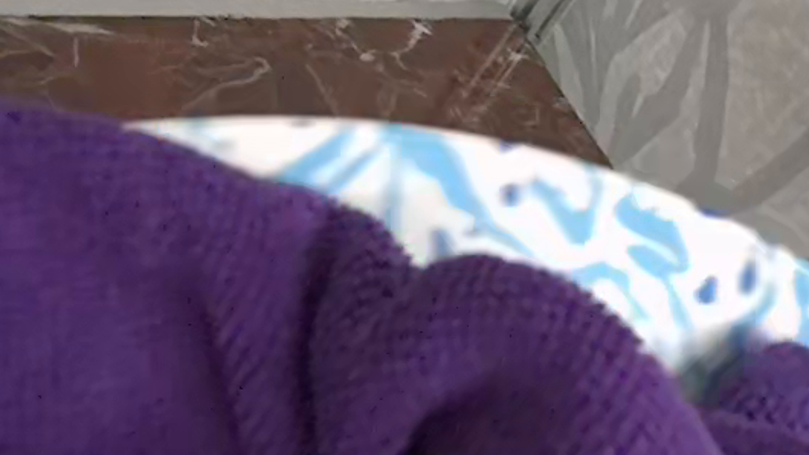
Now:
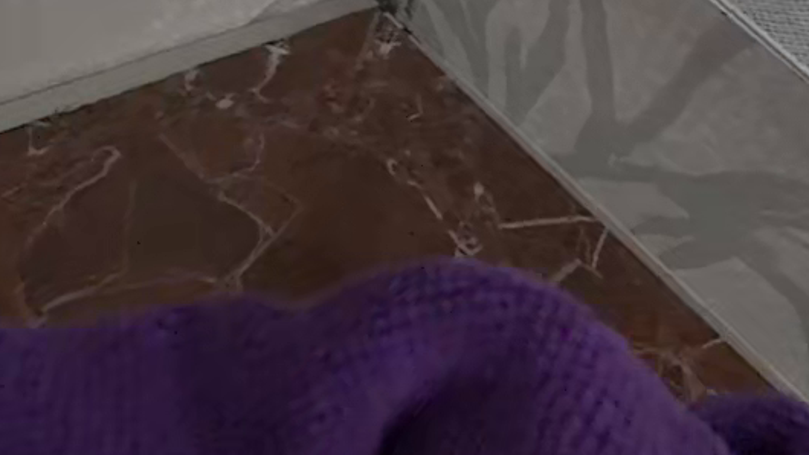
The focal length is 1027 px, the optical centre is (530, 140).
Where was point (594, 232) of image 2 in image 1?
hidden
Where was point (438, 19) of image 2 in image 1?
[565, 50]
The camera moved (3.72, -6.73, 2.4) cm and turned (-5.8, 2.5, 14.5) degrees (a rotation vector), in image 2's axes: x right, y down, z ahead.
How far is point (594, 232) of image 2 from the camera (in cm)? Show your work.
In image 1: hidden, so can't triangulate
Depth ≈ 73.0 cm
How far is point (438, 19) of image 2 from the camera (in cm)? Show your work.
In image 1: (565, 50)
Lens distortion: small
Corrected for the turn = (565, 50) rotated by (5.8, -2.5, -14.5) degrees = (484, -55)
Disparity in y = -55 - 19 = -74 px
Pixels from centre = -55 - 140 = -195 px
Depth = (focal length × move down - pixels from centre × move ahead) / disparity = (1027 × (-6.73) - (-195) × 2.4) / (-74) = (-6911.71 - (-468)) / (-74) = -6443.71 / (-74) = 87.1 cm
